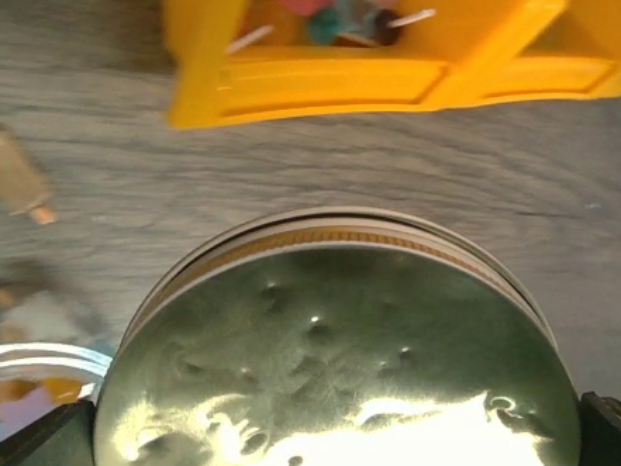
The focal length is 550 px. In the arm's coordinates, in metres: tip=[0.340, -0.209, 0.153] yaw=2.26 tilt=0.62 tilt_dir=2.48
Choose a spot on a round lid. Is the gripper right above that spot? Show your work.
Round lid: at (337, 399)
Spot straight below the gripper: (338, 432)
Error right in the picture ≈ -0.004 m
Error up in the picture ≈ 0.011 m
Picture right, in the arm's axes = (cos(yaw), sin(yaw)) = (cos(2.26), sin(2.26)) = (-0.636, 0.772)
Picture up, in the arm's axes = (-sin(yaw), cos(yaw)) = (-0.772, -0.636)
Move = error right × picture right + error up × picture up = -0.004 × (-0.636, 0.772) + 0.011 × (-0.772, -0.636) = (-0.006, -0.010) m
Goal = tip + move = (0.340, -0.209) + (-0.006, -0.010) = (0.334, -0.219) m
Distance to move = √((-0.006)² + (-0.010)²) = 0.012 m
Lined up (within 0.02 m)? 0.012 < 0.02, so yes
